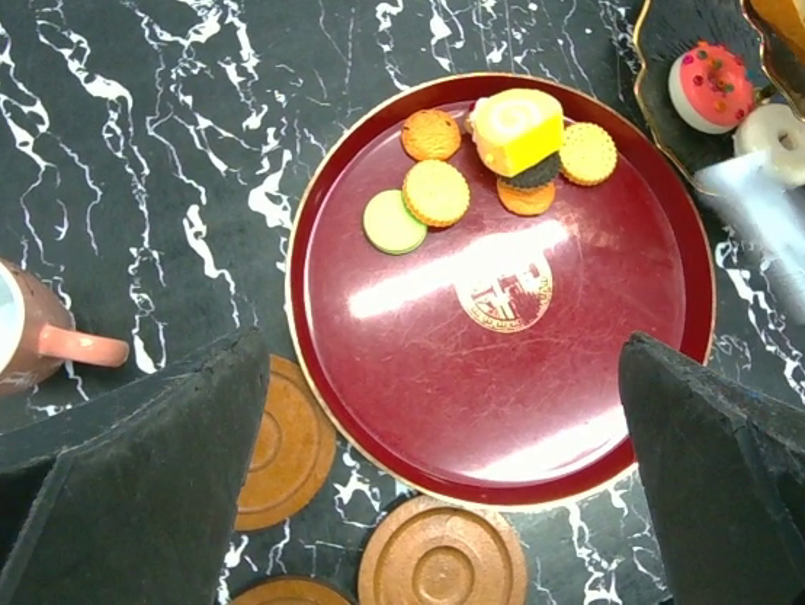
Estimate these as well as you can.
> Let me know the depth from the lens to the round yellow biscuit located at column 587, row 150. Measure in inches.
18.5 inches
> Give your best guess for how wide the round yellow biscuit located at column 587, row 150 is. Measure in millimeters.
44 millimeters
